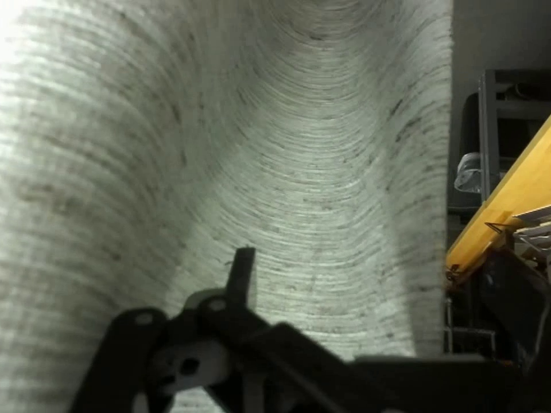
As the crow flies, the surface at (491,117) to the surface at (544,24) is 0.48 meters.
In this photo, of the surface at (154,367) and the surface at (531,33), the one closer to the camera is the surface at (154,367).
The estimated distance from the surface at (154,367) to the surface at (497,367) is 0.08 meters.
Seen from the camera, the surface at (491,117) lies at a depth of 2.19 meters.
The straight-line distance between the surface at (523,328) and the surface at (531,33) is 2.39 meters.
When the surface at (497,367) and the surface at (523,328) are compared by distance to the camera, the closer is the surface at (497,367).
